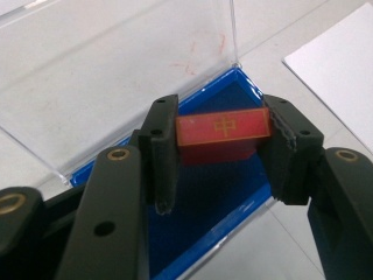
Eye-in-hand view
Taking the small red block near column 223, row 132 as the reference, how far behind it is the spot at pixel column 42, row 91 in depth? 9.2 cm
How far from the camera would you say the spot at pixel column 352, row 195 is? 5.9 cm
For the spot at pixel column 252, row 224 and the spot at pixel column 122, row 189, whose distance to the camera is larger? The spot at pixel column 252, row 224
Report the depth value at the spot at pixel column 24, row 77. 19.2 cm
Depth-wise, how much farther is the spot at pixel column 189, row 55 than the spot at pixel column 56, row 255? 13.3 cm
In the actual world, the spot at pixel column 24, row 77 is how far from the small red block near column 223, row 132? 16.9 cm
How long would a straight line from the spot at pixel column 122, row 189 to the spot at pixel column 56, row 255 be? 2.4 cm
